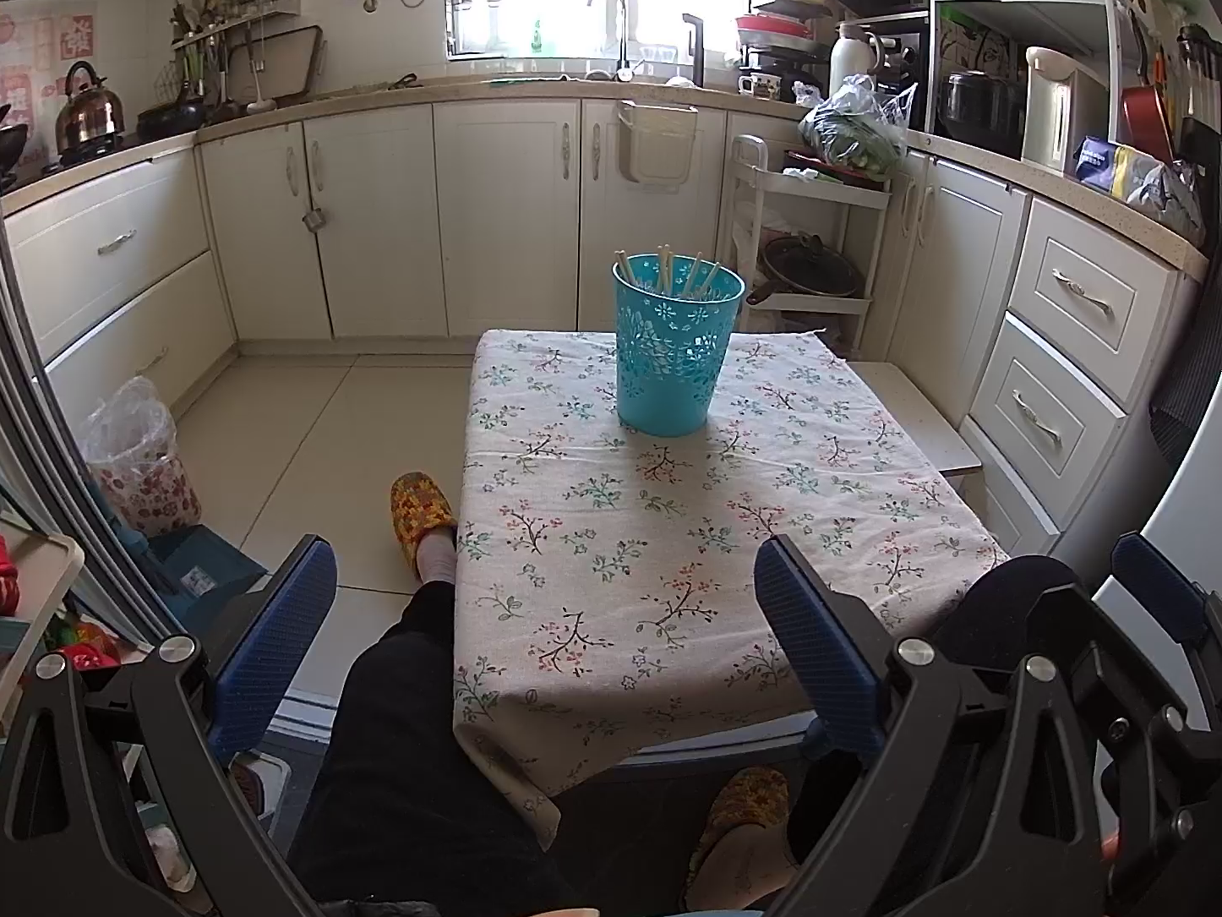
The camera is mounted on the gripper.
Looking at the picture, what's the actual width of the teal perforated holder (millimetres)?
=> 113
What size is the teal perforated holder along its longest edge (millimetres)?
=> 197
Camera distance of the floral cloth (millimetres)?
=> 394
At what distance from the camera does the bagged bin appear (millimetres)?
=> 766
